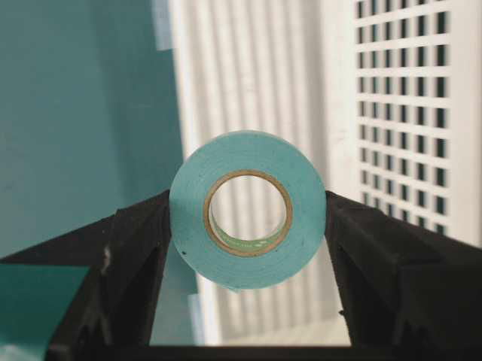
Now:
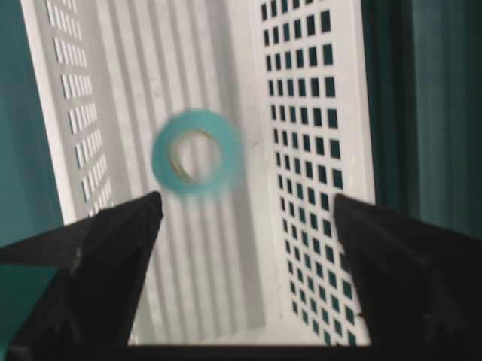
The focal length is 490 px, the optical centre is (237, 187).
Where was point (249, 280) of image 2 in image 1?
[326, 273]
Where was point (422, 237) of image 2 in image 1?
on the gripper
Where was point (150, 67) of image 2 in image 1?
[243, 62]
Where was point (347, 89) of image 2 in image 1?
[466, 91]
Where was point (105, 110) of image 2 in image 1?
[199, 104]
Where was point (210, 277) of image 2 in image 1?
hidden
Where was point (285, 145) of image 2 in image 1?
[376, 142]
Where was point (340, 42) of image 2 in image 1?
[462, 45]
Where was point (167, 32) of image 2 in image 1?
[262, 28]
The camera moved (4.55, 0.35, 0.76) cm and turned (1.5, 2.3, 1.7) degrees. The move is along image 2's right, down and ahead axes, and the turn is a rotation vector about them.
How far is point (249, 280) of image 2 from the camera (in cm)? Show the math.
Same point in image 1: (326, 273)
Lens distortion: small
Without the rotation = (326, 273) rotated by (-1.5, -2.3, -1.7) degrees = (309, 283)
Parallax in x = 309 - 249 = 60 px
Pixels from centre = 309 - 237 = 72 px
Depth = (focal length * move right - pixels from centre * move ahead) / parallax = (490 * 4.55 - 72 * 0.76) / 60 = (2229.5 - 54.72) / 60 = 2174.78 / 60 = 36.2 cm
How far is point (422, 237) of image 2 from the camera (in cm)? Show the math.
Same point in image 1: it moves with the camera, so can't triangulate
Depth ~ 10.4 cm
